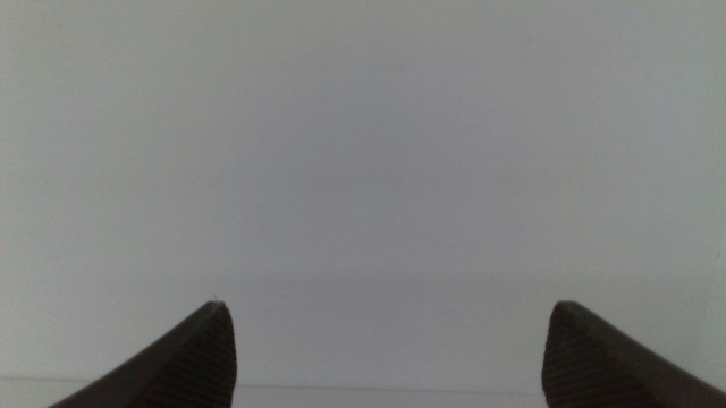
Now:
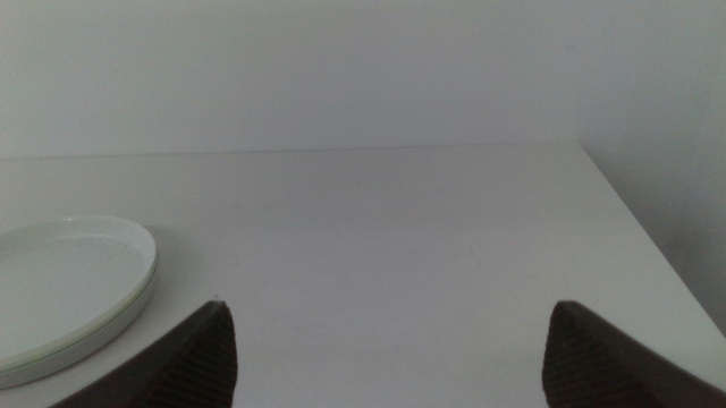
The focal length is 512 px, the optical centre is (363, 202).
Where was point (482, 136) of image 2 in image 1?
[491, 384]
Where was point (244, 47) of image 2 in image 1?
[280, 305]
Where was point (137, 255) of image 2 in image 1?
out of view
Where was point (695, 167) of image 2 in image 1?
out of view
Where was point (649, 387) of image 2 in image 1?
on the gripper
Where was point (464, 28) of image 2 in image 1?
[474, 299]
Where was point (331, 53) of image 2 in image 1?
[357, 313]
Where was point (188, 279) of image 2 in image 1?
out of view
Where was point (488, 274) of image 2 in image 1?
out of view
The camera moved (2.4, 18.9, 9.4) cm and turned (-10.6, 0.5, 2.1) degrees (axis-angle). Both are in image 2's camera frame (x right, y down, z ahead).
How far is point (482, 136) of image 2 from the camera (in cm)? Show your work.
Match in image 1: (491, 384)
Lens distortion: small
Without the rotation = (491, 384) rotated by (10.6, -0.5, -2.1) degrees = (485, 278)
Parallax in y = 278 - 136 = 142 px
Pixels from centre = 278 - 202 = 76 px
Depth = (focal length × move down - pixels from centre × move ahead) / parallax = (512 × 18.9 - 76 × 9.4) / 142 = (9676.8 - 714.4) / 142 = 8962.4 / 142 = 63.1 cm
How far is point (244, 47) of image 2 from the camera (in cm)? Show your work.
Match in image 1: (280, 305)
Lens distortion: small
Without the rotation = (280, 305) rotated by (10.6, -0.5, -2.1) degrees = (279, 212)
Parallax in y = 212 - 47 = 165 px
Pixels from centre = 212 - 202 = 10 px
Depth = (focal length × move down - pixels from centre × move ahead) / parallax = (512 × 18.9 - 10 × 9.4) / 165 = (9676.8 - 94) / 165 = 9582.8 / 165 = 58.1 cm
